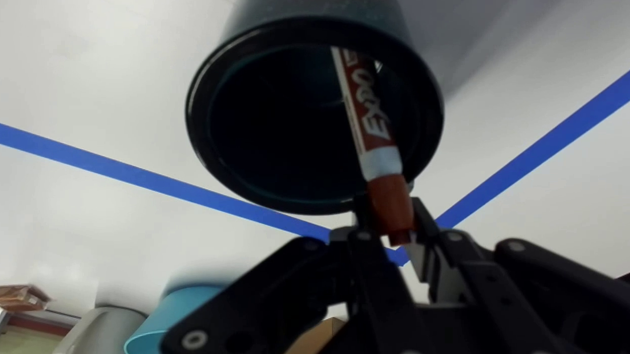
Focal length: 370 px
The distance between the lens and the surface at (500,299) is 8.9 centimetres.
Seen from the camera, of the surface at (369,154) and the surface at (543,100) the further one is the surface at (543,100).
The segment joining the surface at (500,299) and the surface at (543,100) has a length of 20.1 centimetres.
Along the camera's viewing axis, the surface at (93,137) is 27.8 centimetres out.
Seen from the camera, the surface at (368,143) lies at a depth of 15.8 centimetres.
